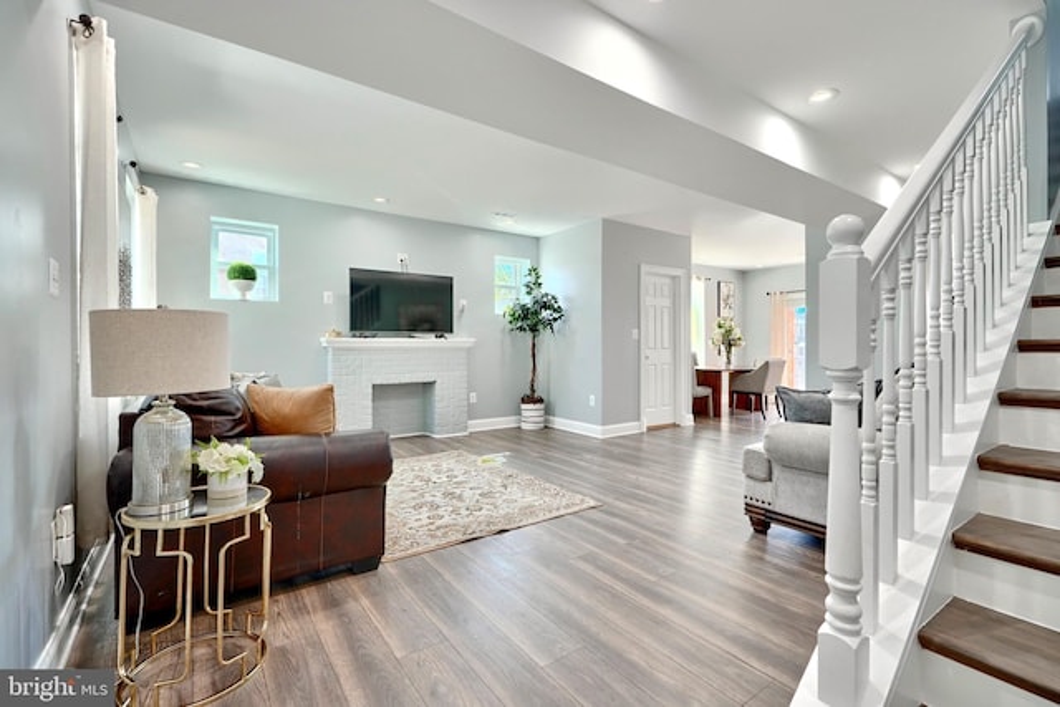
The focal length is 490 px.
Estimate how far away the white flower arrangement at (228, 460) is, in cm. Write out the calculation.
Endpoints: (191, 457), (263, 463)
True span ≈ 23.6 cm
Apparent span = sqrt((263 - 191)^2 + (463 - 457)^2) = 72 px
Distance from the camera = focal length * true span / apparent span = 490 * 23.6 / 72 = 160.6 cm
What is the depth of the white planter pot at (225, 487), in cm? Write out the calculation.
Endpoints: (206, 487), (247, 487)
True span ≈ 13.6 cm
Apparent span = 247 - 206 = 41 px
Distance from the camera = focal length * true span / apparent span = 490 * 13.6 / 41 = 162.5 cm
